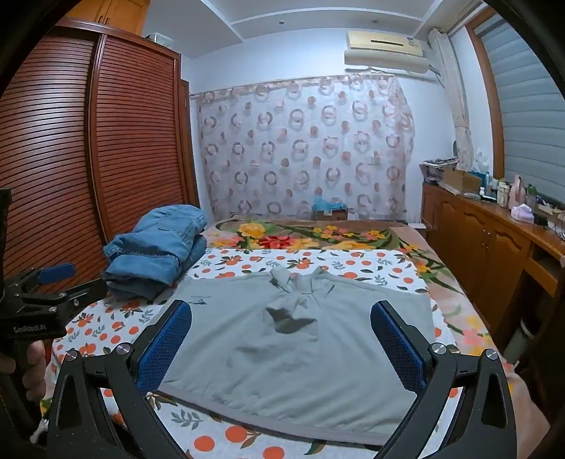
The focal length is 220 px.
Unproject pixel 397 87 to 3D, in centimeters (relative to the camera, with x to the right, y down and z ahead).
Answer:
(118.0, -156.6, 156.9)

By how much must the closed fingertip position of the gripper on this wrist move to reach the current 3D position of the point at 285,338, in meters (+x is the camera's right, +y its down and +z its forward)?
(0.005, 0.068, 0.097)

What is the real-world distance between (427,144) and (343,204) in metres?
1.146

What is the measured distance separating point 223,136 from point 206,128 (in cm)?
25.3

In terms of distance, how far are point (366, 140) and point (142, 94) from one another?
193.9 centimetres

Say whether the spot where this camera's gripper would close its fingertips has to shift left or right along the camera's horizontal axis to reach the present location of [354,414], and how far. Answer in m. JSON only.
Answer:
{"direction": "right", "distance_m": 0.060}

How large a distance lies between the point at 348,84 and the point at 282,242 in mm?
1781

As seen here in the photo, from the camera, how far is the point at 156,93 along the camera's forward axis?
1.002 m

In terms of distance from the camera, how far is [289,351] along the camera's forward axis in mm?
208

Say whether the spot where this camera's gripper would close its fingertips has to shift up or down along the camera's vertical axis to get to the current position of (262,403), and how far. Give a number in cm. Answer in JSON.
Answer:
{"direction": "down", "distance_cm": 10.4}

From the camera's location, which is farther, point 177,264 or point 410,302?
point 177,264

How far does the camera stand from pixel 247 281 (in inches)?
13.70

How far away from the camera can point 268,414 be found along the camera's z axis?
0.144 metres

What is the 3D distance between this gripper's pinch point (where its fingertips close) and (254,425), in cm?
11.6

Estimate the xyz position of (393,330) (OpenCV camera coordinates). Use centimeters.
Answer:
(5.1, 3.9, 8.4)

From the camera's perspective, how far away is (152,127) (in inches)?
41.24

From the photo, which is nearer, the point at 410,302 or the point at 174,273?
the point at 410,302

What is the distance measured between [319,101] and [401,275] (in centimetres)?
211.8

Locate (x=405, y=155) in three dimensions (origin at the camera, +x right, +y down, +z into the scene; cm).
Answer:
(124.9, -86.9, 181.1)

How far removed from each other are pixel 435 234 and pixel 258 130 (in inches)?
80.01

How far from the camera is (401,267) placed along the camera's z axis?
34.7 cm

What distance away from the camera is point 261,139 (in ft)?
6.955

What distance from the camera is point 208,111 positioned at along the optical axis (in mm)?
2114

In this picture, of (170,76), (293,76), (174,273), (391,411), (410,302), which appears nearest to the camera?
(391,411)

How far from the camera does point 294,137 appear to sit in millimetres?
2042

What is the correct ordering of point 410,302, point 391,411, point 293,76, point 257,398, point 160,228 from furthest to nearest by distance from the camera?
1. point 293,76
2. point 160,228
3. point 410,302
4. point 257,398
5. point 391,411

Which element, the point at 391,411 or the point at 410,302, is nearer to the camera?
the point at 391,411
